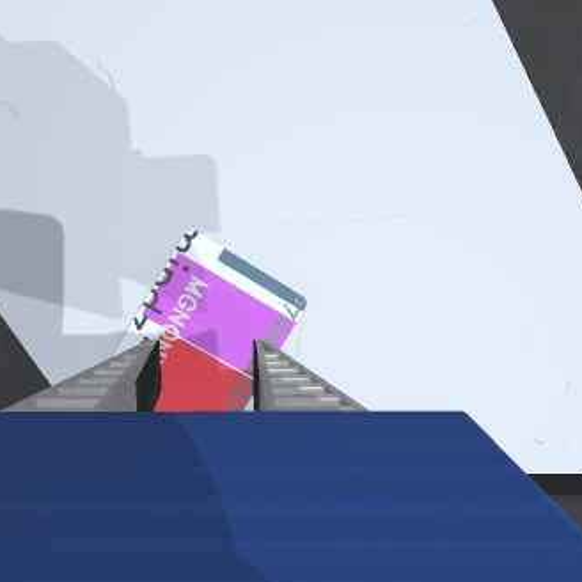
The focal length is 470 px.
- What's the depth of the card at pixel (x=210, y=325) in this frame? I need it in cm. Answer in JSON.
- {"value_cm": 17.6}
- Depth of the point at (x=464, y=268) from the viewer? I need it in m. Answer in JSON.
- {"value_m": 0.200}
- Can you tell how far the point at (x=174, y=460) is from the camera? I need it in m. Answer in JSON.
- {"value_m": 0.047}
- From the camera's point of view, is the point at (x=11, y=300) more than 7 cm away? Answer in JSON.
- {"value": true}
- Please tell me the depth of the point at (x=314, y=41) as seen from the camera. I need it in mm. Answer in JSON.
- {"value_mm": 177}
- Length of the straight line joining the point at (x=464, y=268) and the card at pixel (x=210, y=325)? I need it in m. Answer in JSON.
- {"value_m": 0.105}
